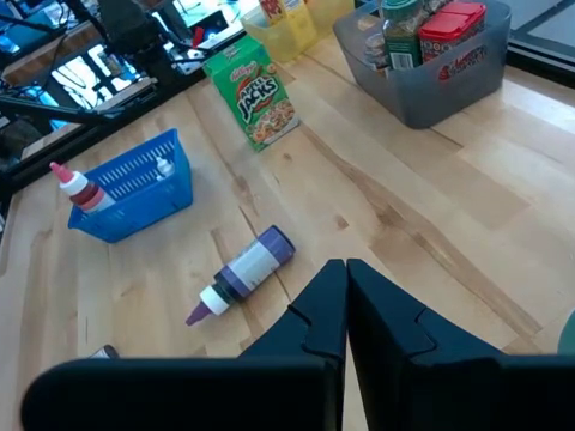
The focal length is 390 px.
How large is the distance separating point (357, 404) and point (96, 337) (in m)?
0.296

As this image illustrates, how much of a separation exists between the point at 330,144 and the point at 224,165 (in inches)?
6.04

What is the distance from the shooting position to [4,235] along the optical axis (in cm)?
67.3

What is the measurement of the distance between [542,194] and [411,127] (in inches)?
6.45

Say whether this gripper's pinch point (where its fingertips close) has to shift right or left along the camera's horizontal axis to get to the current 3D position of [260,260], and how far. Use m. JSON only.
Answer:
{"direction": "left", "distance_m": 0.043}

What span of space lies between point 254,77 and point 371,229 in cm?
23.7

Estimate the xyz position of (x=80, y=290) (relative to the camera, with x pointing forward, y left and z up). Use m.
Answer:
(0.491, 0.250, -0.091)

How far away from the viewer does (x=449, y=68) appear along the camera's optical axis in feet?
1.216

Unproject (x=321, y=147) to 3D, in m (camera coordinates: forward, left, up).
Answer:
(0.481, -0.044, 0.084)

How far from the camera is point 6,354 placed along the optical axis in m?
0.468

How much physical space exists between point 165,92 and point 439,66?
22.17 inches

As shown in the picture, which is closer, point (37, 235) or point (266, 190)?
point (266, 190)

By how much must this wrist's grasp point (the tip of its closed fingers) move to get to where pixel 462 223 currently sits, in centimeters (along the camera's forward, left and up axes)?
(22.3, -13.7, 1.2)

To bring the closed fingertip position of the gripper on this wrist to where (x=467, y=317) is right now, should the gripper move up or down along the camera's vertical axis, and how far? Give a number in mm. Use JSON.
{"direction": "down", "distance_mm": 58}

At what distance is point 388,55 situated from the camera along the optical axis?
0.455 meters

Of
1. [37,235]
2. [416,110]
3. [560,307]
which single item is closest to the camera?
[560,307]

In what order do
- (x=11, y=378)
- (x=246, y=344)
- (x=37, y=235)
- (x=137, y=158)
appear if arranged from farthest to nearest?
(x=37, y=235) → (x=137, y=158) → (x=11, y=378) → (x=246, y=344)

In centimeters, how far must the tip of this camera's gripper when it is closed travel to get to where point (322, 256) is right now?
26.5

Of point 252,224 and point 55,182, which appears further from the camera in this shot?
point 55,182

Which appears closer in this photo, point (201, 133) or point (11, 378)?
point (11, 378)

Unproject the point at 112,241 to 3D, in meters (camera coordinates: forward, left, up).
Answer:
(0.515, 0.224, -0.033)

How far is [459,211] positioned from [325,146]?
194mm

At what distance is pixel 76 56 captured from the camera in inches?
72.94

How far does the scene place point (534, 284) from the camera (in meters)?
0.274

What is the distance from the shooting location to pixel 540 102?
0.383m

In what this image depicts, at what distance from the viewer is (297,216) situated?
1.379 ft

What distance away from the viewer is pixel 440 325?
0.065m
